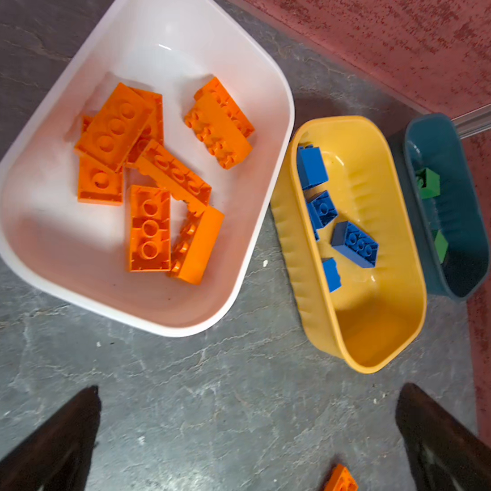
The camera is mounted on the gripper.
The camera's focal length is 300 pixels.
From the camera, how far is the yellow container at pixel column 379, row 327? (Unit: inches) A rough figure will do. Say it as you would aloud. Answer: fifteen inches
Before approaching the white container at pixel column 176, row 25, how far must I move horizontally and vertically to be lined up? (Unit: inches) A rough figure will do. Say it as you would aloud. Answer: two inches left, five inches up
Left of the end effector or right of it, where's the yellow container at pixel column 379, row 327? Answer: right
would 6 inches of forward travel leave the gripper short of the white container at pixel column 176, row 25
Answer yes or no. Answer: yes
